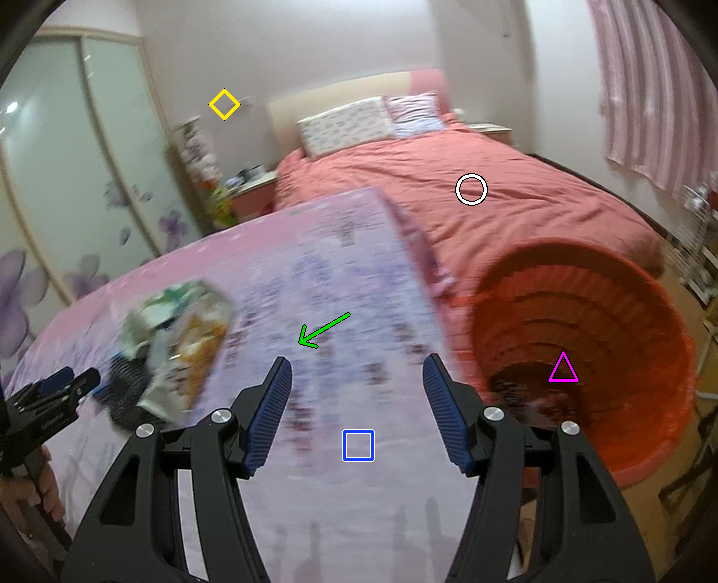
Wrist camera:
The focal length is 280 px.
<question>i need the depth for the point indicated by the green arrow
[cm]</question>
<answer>23</answer>
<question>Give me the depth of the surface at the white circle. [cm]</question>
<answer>97</answer>
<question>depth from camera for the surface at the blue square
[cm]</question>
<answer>15</answer>
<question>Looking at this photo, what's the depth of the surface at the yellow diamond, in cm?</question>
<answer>163</answer>
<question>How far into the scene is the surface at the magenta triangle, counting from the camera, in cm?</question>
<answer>34</answer>
